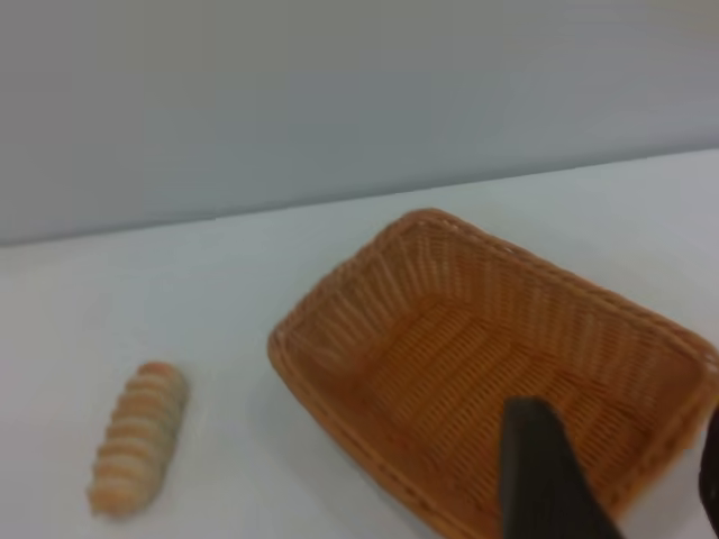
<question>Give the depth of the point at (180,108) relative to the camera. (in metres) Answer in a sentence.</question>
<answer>From the viewpoint of this photo, the point at (180,108) is 0.671 meters away.</answer>
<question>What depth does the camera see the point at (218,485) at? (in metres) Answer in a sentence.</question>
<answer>The depth of the point at (218,485) is 0.575 meters.</answer>
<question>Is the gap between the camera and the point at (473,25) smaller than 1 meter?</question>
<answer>Yep.</answer>
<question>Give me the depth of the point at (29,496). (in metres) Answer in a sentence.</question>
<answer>The point at (29,496) has a depth from the camera of 0.629 meters.</answer>
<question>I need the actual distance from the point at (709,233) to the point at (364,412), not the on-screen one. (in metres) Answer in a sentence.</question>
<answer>Measured in 3D, the distance from the point at (709,233) to the point at (364,412) is 0.332 meters.</answer>
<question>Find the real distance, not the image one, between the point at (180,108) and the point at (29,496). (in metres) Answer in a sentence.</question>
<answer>The 3D distance between the point at (180,108) and the point at (29,496) comes to 0.389 meters.</answer>
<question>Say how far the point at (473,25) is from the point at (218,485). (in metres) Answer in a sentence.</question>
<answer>The real-world distance between the point at (473,25) and the point at (218,485) is approximately 0.444 meters.</answer>
